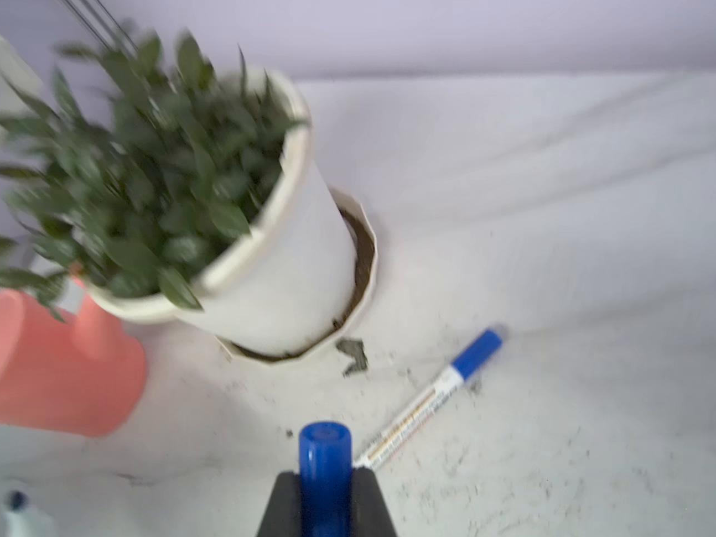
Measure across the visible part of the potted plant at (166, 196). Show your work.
Real size ≈ 13.4 cm
Opposite edges: (139, 322), (199, 47)
Size in pixels = √((199 - 139)² + (322 - 47)²) = 281 px
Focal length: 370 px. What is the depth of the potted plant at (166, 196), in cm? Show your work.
Distance from the camera = focal length × real size / size in pixels = 370 × 13.4 / 281 = 17.6 cm
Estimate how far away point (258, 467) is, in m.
0.279
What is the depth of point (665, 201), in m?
0.243
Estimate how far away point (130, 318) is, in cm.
19.3
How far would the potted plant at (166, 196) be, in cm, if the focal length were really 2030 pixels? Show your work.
Distance from the camera = focal length × real size / size in pixels = 2030 × 13.4 / 281 = 96.8 cm
